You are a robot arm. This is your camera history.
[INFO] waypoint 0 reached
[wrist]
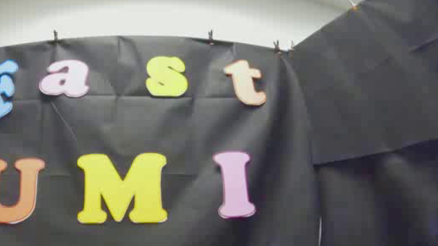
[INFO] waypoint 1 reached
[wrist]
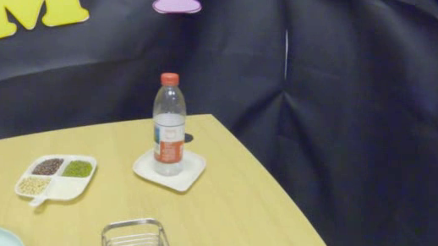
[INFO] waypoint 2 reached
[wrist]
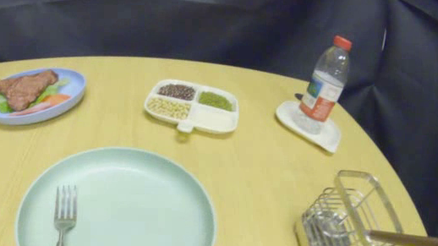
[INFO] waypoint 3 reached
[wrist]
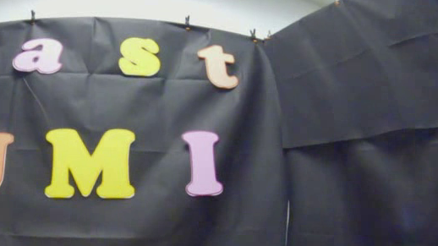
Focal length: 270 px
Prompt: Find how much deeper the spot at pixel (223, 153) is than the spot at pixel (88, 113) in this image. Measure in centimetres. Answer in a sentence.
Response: The spot at pixel (223, 153) sits deeper in the scene than the spot at pixel (88, 113), by 17.2 cm.

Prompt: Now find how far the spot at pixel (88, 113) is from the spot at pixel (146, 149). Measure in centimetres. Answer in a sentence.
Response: Measured in 3D, the distance from the spot at pixel (146, 149) to the spot at pixel (88, 113) is 30.3 cm.

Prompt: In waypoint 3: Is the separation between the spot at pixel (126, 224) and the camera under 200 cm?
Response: yes

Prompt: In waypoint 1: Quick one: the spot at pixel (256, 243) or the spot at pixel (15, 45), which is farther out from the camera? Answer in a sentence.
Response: Of the spot at pixel (15, 45) and the spot at pixel (256, 243), the one sitting further away is the spot at pixel (15, 45).

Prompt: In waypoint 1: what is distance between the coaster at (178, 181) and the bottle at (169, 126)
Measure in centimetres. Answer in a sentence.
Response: In the real scene, the coaster at (178, 181) and the bottle at (169, 126) are separated by 12.4 cm, point to point.

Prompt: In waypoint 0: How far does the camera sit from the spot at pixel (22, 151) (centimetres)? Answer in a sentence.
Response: Relative to the camera, the spot at pixel (22, 151) sits at a depth of 89.9 cm.

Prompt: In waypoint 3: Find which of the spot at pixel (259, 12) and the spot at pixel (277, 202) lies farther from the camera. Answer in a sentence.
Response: Looking at the spot at pixel (259, 12) and the spot at pixel (277, 202), the one further back is the spot at pixel (259, 12).

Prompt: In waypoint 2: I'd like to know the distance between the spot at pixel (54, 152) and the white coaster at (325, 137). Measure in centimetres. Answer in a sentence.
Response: From the spot at pixel (54, 152) to the white coaster at (325, 137) it is 48.8 cm.

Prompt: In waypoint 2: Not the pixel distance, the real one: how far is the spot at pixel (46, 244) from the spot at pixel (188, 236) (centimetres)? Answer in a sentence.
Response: The estimated distance from the spot at pixel (188, 236) to the spot at pixel (46, 244) is 14.8 cm.

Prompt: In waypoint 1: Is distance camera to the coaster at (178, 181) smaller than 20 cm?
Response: no

